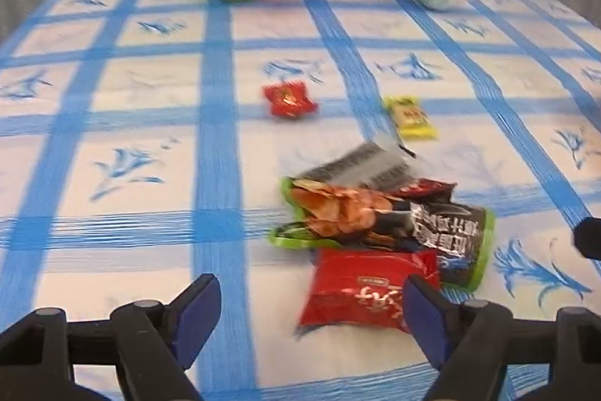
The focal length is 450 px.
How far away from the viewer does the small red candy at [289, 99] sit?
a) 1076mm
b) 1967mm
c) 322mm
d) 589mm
c)
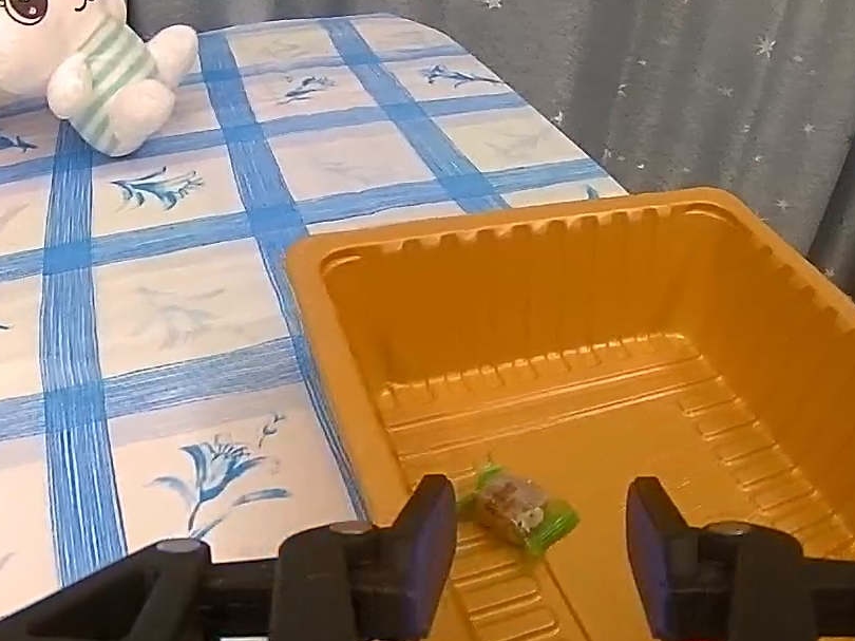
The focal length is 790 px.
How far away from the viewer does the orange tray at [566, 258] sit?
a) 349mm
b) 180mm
a)
